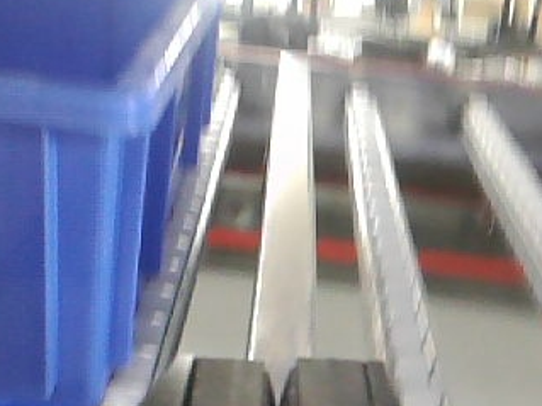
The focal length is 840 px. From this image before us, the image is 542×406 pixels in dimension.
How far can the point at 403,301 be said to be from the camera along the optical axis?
0.606m

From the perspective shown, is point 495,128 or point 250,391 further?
point 495,128

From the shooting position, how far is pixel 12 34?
78.9cm

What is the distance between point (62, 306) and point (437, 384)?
239 millimetres

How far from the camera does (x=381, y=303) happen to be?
61.0 centimetres

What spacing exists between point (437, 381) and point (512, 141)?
67.2 centimetres

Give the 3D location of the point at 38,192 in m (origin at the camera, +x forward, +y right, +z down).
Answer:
(0.369, -0.103, -0.005)

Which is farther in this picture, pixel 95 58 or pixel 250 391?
pixel 95 58

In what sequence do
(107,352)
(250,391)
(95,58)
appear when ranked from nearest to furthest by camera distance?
(250,391) → (107,352) → (95,58)

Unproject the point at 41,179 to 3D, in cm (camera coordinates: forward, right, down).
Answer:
(36.6, -10.1, -1.1)

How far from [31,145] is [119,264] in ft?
0.268

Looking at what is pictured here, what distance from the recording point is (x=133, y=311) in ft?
1.505

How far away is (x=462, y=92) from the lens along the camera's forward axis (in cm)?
110.6

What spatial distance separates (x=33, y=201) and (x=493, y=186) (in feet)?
2.066

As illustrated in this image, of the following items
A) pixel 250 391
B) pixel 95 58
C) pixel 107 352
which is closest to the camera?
pixel 250 391

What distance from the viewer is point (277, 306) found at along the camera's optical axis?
509mm

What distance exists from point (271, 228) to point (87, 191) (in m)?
0.282

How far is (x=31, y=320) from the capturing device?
0.404 meters

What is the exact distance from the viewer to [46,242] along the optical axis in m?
0.382

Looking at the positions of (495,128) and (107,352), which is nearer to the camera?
(107,352)

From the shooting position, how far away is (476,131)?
99.7cm

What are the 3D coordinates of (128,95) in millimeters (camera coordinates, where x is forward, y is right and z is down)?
(348, -59, -45)

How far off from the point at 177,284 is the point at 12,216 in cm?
21.6
